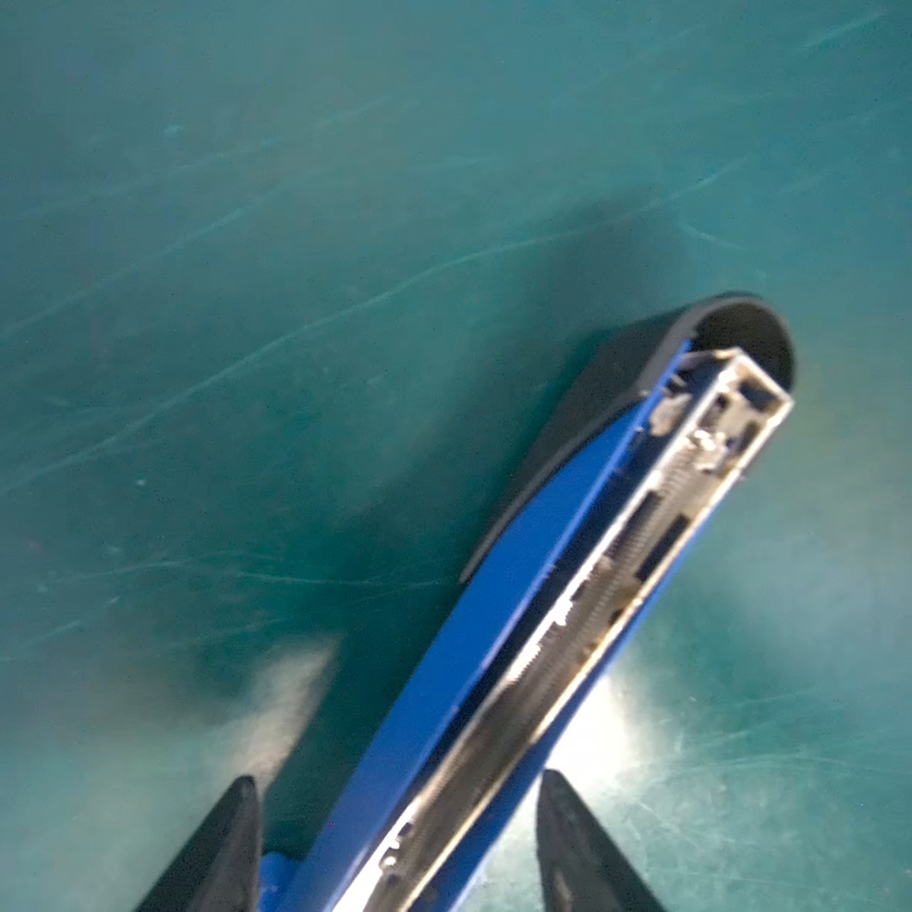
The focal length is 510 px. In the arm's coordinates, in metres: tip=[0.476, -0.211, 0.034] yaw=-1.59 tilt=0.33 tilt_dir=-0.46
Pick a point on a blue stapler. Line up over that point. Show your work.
Blue stapler: at (545, 616)
Spot straight below the gripper: (393, 786)
Error right in the image ≈ 0.025 m
Error up in the image ≈ 0.031 m
Image right, in the arm's axes = (cos(yaw), sin(yaw)) = (cos(-1.59), sin(-1.59)) = (-0.019, -1.000)
Image up, in the arm's axes = (-sin(yaw), cos(yaw)) = (1.000, -0.019)
Move = error right * image right + error up * image up = 0.025 * (-0.019, -1.000) + 0.031 * (1.000, -0.019) = (0.031, -0.026) m
Goal = tip + move = (0.476, -0.211) + (0.031, -0.026) = (0.507, -0.237) m
Length of the move = sqrt(0.031^2 + (-0.026)^2) = 0.040 m
Lined up to begin with (within 0.02 m)? 0.040 >= 0.02, so no
